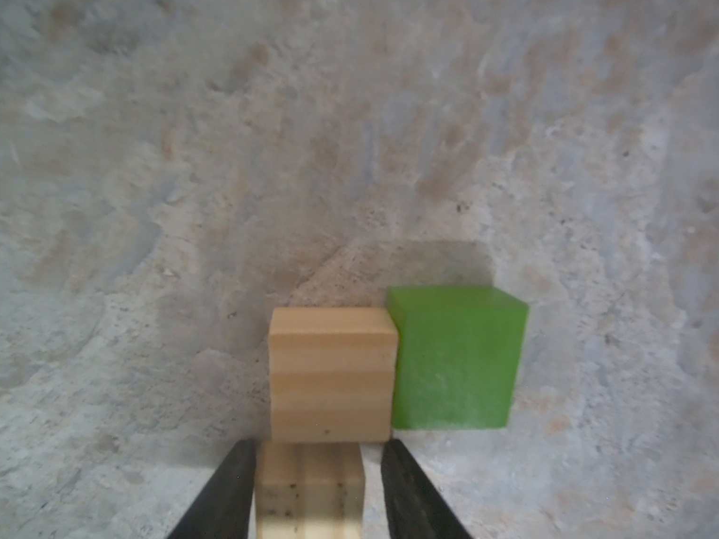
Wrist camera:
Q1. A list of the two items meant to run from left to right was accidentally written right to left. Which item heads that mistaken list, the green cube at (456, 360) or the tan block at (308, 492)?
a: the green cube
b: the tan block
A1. a

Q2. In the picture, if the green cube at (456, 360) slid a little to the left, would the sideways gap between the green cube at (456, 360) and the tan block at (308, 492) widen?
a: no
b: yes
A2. a

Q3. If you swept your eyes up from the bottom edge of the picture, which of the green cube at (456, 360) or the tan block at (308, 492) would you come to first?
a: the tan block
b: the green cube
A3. a

